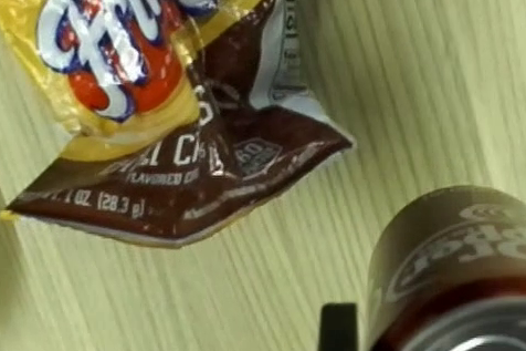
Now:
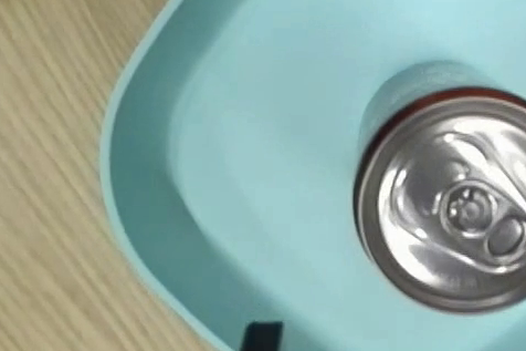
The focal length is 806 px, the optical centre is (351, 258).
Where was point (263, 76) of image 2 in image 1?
out of view
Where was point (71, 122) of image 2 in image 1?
out of view
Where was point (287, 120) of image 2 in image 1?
out of view
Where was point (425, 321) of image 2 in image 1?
out of view
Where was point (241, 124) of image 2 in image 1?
out of view
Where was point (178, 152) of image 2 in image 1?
out of view
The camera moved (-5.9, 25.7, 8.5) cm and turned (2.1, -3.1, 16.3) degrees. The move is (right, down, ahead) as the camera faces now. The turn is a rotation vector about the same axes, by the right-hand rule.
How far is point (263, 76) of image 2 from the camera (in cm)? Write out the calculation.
Match in image 1: out of view, so can't triangulate
Depth by eye ≈ 29.0 cm
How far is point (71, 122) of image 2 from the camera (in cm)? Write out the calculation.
Match in image 1: out of view, so can't triangulate
Depth by eye ≈ 30.1 cm
